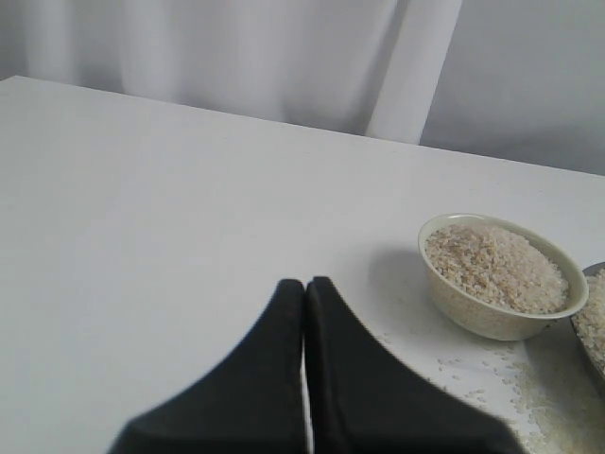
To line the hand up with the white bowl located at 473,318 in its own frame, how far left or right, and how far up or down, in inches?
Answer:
It's 4.9 in to the right and 4.9 in down in the gripper's frame.
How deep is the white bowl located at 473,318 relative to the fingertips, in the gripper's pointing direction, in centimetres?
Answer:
19.2 cm from the fingertips.
